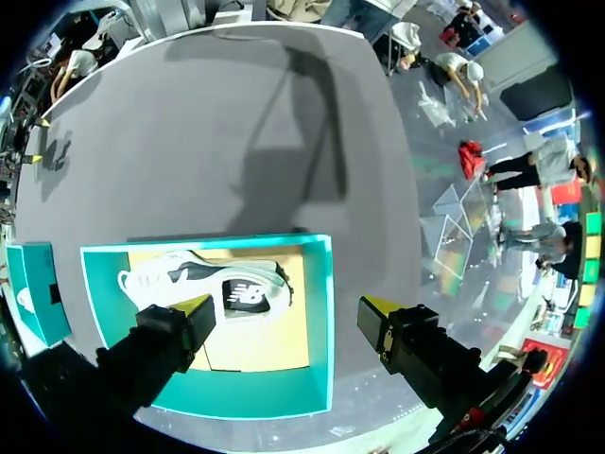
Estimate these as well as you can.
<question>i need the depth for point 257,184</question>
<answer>About 350 mm.</answer>
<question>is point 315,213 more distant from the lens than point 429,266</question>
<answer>No.</answer>
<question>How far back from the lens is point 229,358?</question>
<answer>About 325 mm.</answer>
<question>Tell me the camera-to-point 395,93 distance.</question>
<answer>About 1312 mm.</answer>
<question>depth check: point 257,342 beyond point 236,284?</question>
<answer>Yes.</answer>
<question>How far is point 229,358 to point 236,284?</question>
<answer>About 190 mm.</answer>
